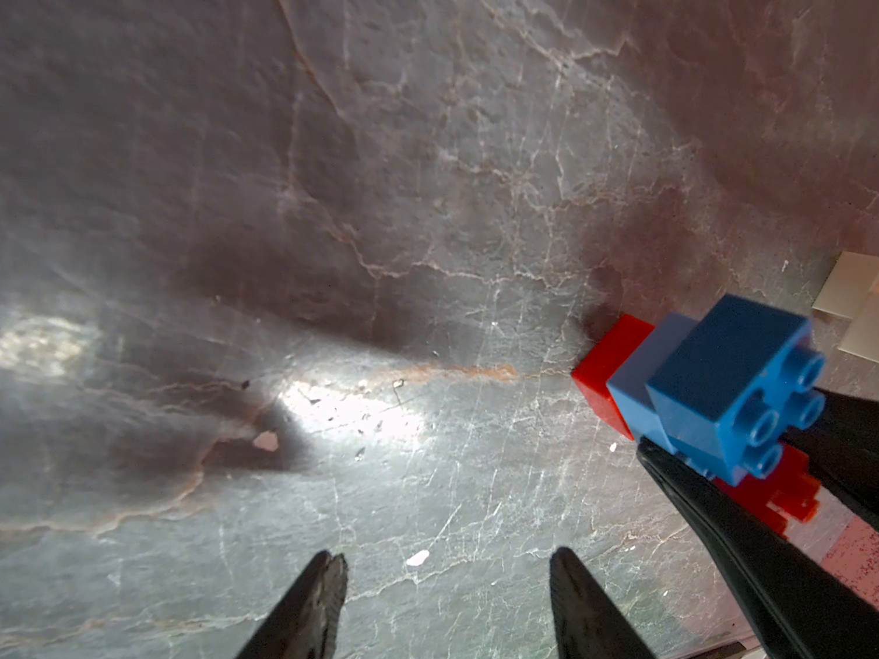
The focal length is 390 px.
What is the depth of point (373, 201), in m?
0.09
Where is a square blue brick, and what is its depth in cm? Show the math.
Position in the image: (729, 389)
Edges: (686, 336), (788, 426)
Size in pixels = √((788 − 686)² + (426 − 336)²) = 136 px
Physical size ≈ 3.3 cm
Distance = focal length × physical size / size in pixels = 390 × 3.3 / 136 = 9.5 cm
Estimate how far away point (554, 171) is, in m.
0.11
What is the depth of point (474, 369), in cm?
12.9
